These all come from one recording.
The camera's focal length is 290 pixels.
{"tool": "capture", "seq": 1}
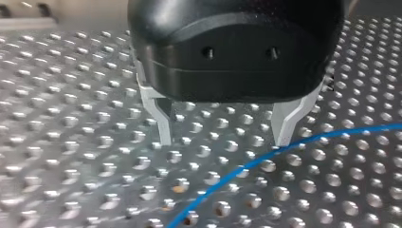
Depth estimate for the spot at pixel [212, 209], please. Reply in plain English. From the lens, the spot at pixel [212, 209] is about 6.6 inches away.
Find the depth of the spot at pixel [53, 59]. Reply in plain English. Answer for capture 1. The distance between the lens and the spot at pixel [53, 59] is 8.7 inches.
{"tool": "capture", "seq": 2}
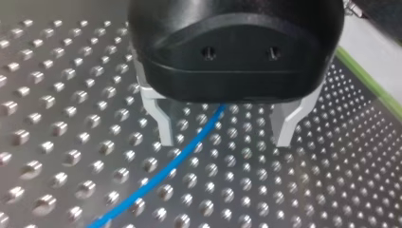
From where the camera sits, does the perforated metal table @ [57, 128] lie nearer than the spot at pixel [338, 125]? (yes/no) Yes.
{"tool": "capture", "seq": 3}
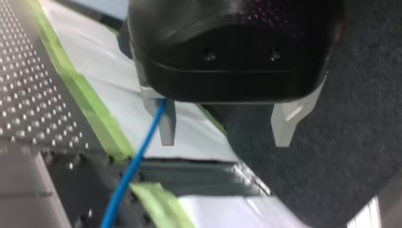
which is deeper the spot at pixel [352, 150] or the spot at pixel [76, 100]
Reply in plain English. Comparing the spot at pixel [76, 100] and the spot at pixel [352, 150], the more distant object is the spot at pixel [352, 150].
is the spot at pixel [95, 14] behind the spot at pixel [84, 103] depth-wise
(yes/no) Yes.
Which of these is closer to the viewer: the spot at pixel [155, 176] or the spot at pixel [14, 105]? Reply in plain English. The nearer to the camera, of the spot at pixel [155, 176] and the spot at pixel [14, 105], is the spot at pixel [14, 105].
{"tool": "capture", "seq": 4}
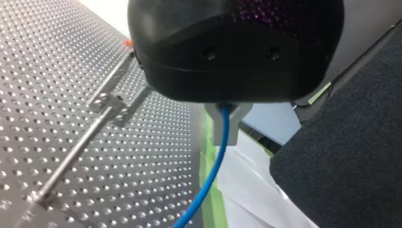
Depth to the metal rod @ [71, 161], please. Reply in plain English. The distance between the lens and the metal rod @ [71, 161] is 9.6 inches.
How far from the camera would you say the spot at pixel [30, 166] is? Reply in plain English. The range from the camera to the spot at pixel [30, 166] is 10.7 inches.
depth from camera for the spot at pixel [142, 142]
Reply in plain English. The spot at pixel [142, 142] sits 17.6 inches from the camera.
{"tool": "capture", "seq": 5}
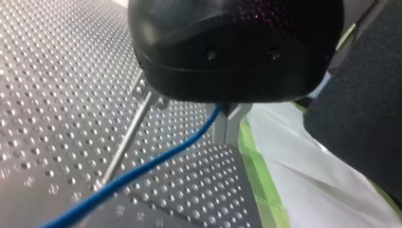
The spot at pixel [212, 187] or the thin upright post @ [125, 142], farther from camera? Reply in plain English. Comparing the thin upright post @ [125, 142] and the spot at pixel [212, 187], the more distant object is the spot at pixel [212, 187].
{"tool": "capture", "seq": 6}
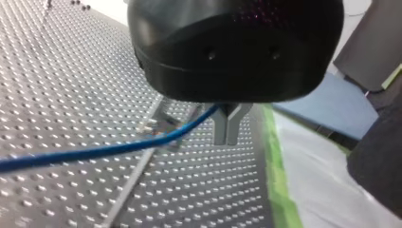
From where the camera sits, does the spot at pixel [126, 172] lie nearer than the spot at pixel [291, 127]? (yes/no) Yes.
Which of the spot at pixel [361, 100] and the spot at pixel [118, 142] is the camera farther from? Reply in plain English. Depth comparison of the spot at pixel [361, 100] and the spot at pixel [118, 142]: the farther is the spot at pixel [361, 100].
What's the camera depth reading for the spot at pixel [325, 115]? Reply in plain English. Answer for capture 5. Judging by eye, the spot at pixel [325, 115] is 32.7 inches from the camera.
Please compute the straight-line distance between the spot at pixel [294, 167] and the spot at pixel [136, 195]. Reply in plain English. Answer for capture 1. Taking depth into account, the spot at pixel [294, 167] and the spot at pixel [136, 195] are 4.1 inches apart.
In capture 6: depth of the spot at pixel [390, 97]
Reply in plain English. The spot at pixel [390, 97] appears at a camera distance of 45.0 inches.
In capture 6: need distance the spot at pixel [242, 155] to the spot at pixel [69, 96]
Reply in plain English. As the crow flies, the spot at pixel [242, 155] to the spot at pixel [69, 96] is 11.2 inches.
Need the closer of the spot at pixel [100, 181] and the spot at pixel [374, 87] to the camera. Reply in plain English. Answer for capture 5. Of the two, the spot at pixel [100, 181] and the spot at pixel [374, 87], the one nearest the camera is the spot at pixel [100, 181].
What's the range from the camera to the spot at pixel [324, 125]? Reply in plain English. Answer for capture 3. The spot at pixel [324, 125] appears at a camera distance of 20.6 inches.
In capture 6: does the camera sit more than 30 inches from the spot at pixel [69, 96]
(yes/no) No.
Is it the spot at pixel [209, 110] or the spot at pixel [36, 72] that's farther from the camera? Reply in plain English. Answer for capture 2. Of the spot at pixel [209, 110] and the spot at pixel [36, 72], the one with the larger depth is the spot at pixel [209, 110].
